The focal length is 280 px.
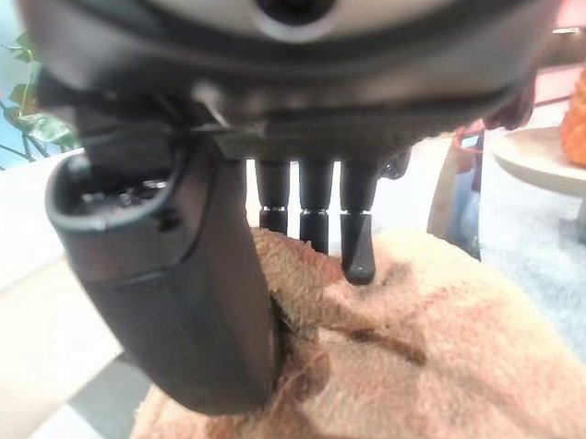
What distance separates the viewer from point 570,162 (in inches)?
9.75

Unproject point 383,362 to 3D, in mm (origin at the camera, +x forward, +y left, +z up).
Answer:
(86, -28, -45)

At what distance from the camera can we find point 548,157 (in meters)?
0.26

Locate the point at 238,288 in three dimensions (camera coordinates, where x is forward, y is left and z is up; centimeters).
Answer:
(6.6, 1.3, -1.6)

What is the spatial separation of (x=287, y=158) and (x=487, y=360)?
8.2 cm

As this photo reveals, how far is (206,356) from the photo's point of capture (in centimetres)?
6.6

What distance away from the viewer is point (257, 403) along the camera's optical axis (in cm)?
7.9

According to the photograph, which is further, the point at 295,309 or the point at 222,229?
the point at 295,309

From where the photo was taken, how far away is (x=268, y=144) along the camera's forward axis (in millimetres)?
67

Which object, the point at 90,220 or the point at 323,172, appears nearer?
the point at 90,220

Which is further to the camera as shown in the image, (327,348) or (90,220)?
(327,348)

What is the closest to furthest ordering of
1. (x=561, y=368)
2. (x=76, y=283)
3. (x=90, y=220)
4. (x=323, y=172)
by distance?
(x=90, y=220)
(x=561, y=368)
(x=323, y=172)
(x=76, y=283)

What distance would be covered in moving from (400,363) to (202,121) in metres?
0.09

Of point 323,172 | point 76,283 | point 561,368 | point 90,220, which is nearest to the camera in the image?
point 90,220

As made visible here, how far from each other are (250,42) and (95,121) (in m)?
0.03

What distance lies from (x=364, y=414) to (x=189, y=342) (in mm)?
56

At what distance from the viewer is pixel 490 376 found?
0.252 ft

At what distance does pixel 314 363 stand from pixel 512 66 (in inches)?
3.48

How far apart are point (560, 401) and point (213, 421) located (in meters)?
0.10

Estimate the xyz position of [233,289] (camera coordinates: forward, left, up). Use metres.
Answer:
(0.065, 0.014, -0.016)

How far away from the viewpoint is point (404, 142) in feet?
0.22

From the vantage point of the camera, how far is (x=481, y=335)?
3.38 inches

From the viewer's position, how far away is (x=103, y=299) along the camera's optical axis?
0.06 meters
